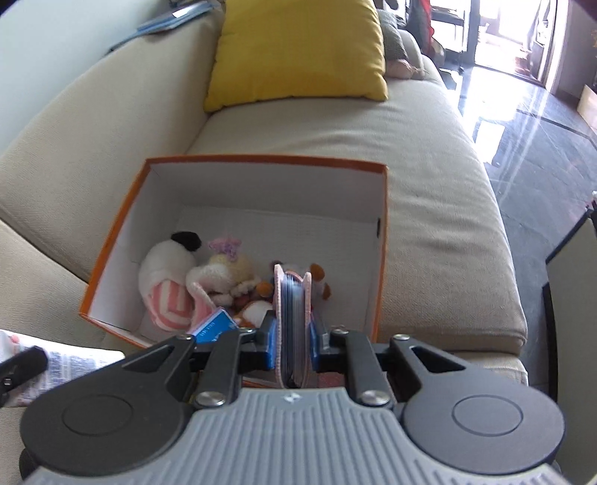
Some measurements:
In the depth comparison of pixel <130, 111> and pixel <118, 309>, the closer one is pixel <118, 309>.
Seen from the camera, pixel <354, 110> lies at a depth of 0.52 m.
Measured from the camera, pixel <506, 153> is 1.02 m away.
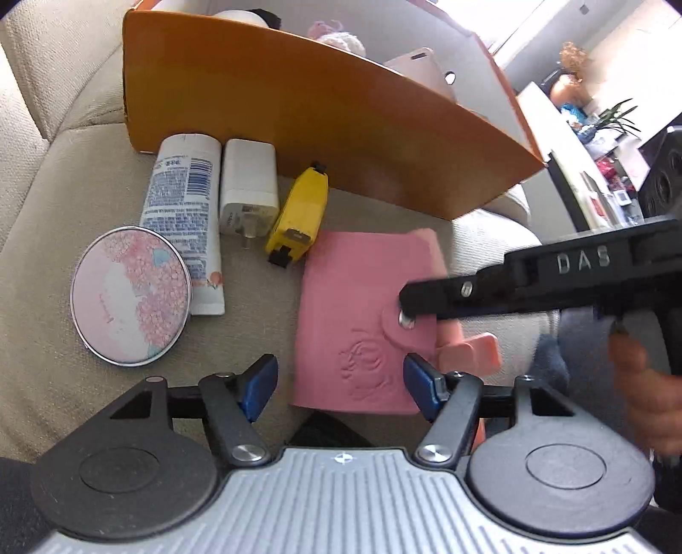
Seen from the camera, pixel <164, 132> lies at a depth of 0.16 m.
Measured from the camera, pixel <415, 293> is 0.15 m away.
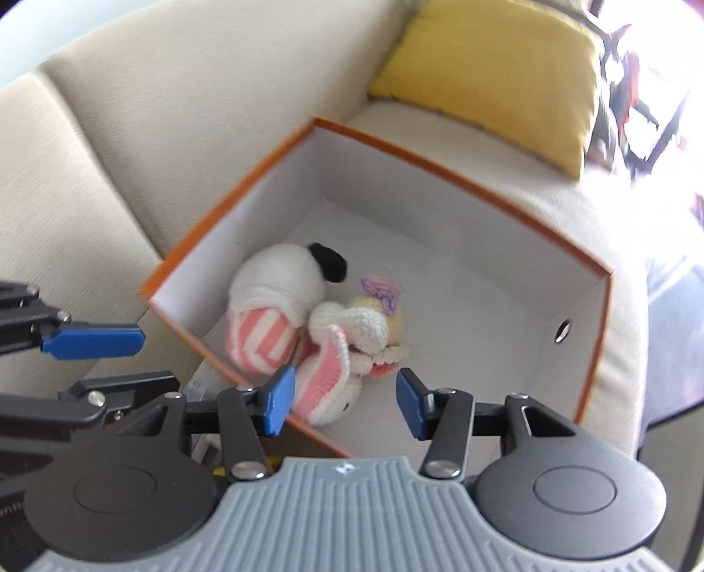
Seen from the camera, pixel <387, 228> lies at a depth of 0.39 m.
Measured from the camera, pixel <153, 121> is 0.31 m away.
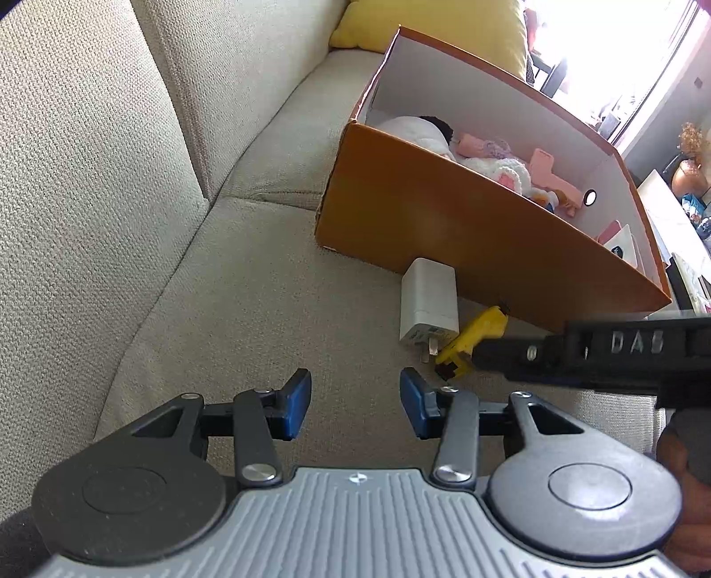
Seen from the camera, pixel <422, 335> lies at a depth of 0.22 m.
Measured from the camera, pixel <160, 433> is 0.07 m away.
